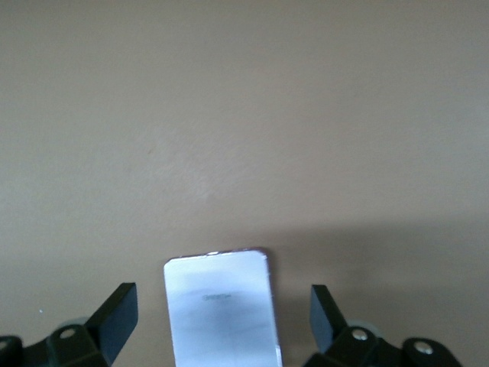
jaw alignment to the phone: left 0.6 centimetres and down 3.5 centimetres
